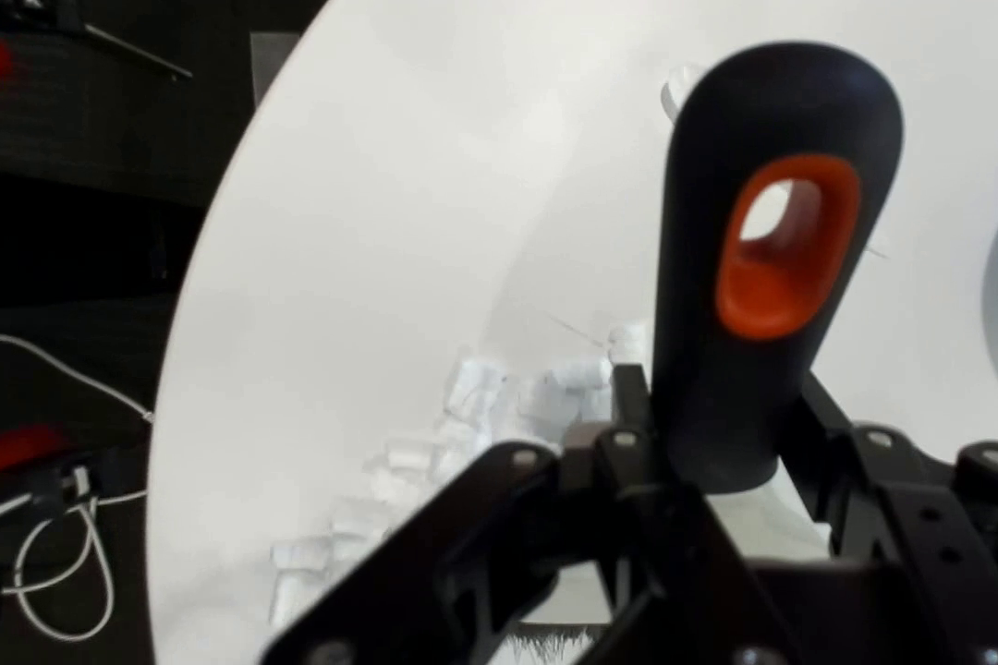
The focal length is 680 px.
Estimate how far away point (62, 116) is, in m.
1.004
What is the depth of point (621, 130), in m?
0.332
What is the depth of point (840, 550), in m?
0.127
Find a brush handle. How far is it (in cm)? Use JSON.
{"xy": [791, 112], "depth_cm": 9.5}
